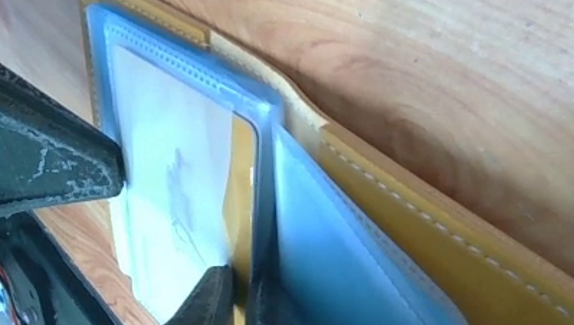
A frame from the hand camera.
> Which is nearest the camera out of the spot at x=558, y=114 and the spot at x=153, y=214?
spot at x=558, y=114
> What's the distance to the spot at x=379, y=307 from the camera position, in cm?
10.4
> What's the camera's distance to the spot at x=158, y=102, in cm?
14.9
